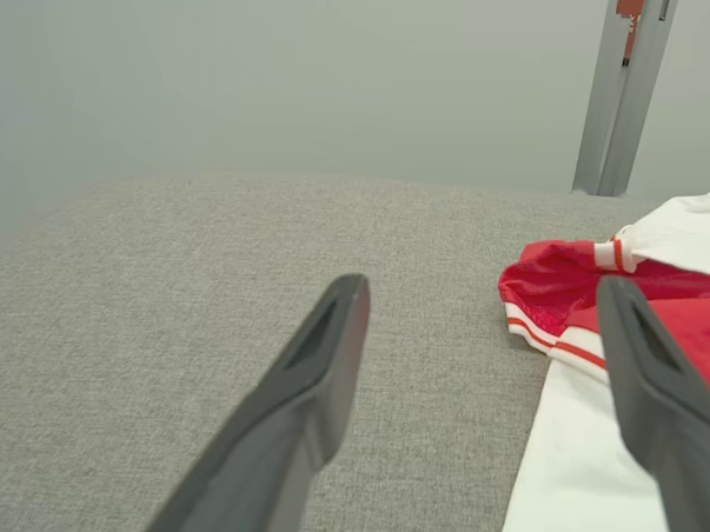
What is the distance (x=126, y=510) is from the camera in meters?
0.220

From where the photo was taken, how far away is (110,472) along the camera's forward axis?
23.4 cm

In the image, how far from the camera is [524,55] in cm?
66.2

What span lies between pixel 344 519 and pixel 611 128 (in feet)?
2.117

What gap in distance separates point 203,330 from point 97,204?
0.191 m

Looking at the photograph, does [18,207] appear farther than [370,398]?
Yes

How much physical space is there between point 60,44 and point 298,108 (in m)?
0.289

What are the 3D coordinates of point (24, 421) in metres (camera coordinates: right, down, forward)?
(-0.134, 0.064, 0.260)

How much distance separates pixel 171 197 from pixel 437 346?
251 millimetres

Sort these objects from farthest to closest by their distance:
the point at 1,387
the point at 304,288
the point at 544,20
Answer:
the point at 544,20
the point at 304,288
the point at 1,387

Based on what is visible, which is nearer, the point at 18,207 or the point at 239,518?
the point at 239,518

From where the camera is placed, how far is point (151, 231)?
0.392m

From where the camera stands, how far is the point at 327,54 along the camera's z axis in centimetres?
70.4

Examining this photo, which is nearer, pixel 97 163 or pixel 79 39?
pixel 79 39

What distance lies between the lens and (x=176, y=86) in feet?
2.479

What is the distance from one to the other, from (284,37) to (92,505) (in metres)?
0.597

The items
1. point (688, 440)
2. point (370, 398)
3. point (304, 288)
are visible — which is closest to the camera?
point (688, 440)

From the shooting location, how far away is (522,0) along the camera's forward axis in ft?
2.068

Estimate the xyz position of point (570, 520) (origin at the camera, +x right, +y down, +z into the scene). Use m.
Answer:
(0.076, 0.091, 0.193)

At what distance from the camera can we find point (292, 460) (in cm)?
7.6

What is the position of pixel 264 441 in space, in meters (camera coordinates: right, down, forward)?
(-0.011, 0.022, 0.075)

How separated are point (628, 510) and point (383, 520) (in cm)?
8.9

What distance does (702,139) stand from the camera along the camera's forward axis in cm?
67.4
